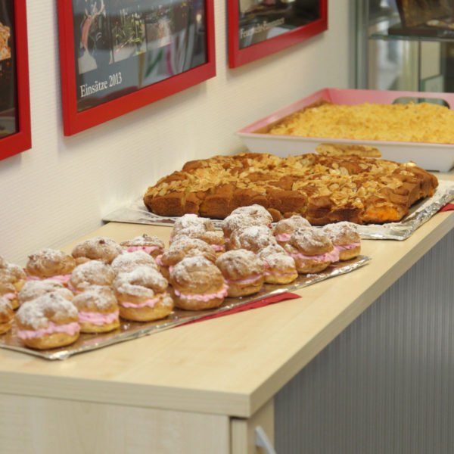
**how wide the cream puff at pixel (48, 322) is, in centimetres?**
6.9 cm

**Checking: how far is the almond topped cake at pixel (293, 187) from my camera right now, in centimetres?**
220.1 cm

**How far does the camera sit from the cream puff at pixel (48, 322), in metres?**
1.577 m

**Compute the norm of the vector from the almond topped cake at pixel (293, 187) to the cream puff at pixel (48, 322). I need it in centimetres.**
71.4 cm

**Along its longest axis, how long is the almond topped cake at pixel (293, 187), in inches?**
17.8 in

